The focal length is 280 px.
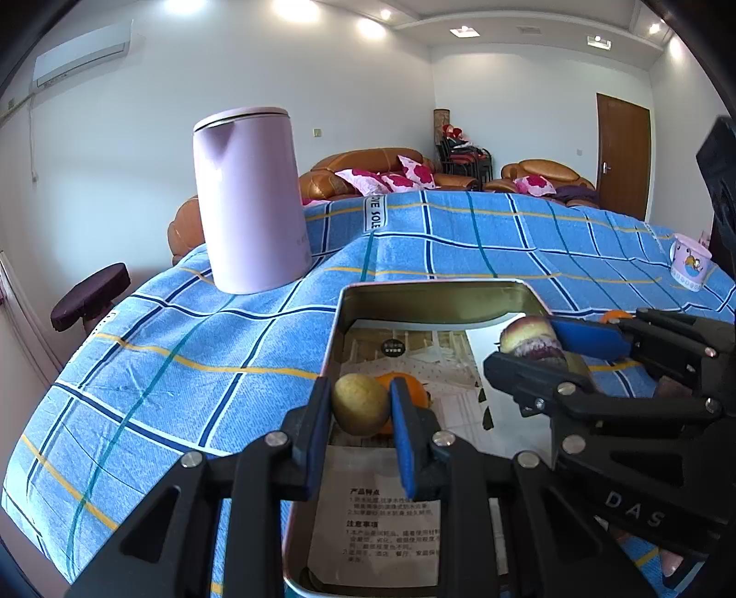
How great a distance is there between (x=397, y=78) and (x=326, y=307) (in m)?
3.98

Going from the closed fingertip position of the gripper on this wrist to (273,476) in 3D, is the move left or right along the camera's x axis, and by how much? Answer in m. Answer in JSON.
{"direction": "left", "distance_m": 0.023}

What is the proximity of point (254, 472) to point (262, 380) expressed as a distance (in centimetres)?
13.8

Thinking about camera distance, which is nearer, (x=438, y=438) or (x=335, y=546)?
(x=438, y=438)

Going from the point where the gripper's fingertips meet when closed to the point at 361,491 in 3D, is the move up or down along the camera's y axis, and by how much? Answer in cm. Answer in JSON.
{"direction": "down", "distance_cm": 5.6}

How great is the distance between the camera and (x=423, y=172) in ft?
9.20

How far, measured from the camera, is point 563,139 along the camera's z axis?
8.341 ft

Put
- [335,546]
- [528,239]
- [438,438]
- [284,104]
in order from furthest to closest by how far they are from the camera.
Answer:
[284,104] → [528,239] → [335,546] → [438,438]

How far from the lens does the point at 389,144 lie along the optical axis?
3032 mm

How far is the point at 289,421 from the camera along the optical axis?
0.09m

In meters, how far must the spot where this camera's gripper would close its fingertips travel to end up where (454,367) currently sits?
0.09

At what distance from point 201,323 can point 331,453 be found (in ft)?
0.63

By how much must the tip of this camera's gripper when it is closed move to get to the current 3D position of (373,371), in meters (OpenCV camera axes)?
(0.010, 0.005, 0.066)

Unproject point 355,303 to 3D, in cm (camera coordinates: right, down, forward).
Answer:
(-0.3, -0.9, 22.2)

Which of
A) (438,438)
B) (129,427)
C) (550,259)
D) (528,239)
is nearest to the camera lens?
(438,438)

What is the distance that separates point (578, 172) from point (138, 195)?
15.953 feet

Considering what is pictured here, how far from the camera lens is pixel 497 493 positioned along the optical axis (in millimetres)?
62

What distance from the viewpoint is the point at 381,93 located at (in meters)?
2.63

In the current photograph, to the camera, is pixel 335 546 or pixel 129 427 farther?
pixel 129 427

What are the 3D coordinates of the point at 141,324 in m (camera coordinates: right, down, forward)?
(-0.234, 0.010, 0.235)

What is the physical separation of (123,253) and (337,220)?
73.61 inches

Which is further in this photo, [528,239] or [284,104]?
[284,104]

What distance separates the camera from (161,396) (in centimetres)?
17.6

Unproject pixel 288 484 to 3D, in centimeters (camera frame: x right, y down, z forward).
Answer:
(-1.9, 4.6, 6.5)

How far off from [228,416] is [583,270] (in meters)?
0.44

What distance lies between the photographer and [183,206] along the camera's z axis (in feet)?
4.12

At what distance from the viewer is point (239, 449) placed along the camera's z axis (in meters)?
0.14
